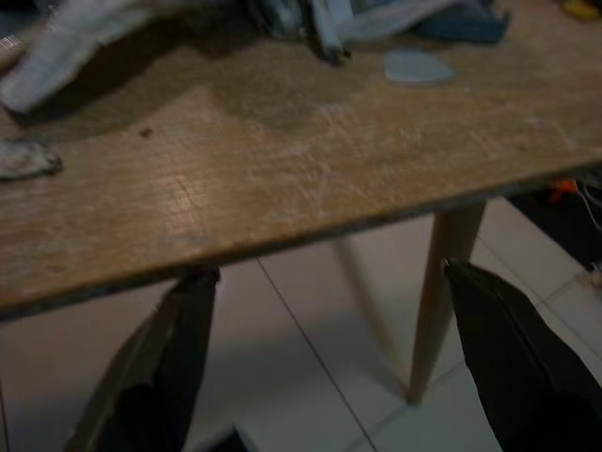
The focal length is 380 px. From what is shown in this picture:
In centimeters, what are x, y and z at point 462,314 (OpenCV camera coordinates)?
(4.4, 2.6, 10.4)

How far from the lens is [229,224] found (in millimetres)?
108

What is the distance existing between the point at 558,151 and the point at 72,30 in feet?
0.605

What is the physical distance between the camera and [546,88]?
185 mm

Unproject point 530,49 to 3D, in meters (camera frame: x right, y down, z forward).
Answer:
(0.129, -0.096, 0.214)

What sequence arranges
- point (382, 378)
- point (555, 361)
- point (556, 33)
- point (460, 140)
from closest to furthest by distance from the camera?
point (555, 361)
point (460, 140)
point (556, 33)
point (382, 378)

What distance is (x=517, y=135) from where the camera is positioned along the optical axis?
15.4cm

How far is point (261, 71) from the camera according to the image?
0.555 ft

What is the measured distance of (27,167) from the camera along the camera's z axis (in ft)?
0.383

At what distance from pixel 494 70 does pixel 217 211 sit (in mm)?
164

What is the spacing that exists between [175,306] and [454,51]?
0.194 m

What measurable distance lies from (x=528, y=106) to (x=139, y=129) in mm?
164

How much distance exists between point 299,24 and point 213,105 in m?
0.073

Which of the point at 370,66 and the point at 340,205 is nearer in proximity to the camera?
the point at 340,205

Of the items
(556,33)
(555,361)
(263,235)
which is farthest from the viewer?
(556,33)

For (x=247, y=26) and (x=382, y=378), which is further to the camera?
(x=382, y=378)

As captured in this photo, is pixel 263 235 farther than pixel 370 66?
No

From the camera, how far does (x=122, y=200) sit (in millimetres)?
110

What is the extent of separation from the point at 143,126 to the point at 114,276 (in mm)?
63

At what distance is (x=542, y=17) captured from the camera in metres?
0.250

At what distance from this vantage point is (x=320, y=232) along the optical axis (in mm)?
111

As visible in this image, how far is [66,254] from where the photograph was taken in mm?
97

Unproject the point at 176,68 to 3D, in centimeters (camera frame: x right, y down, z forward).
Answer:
(-5.3, -6.5, 16.3)
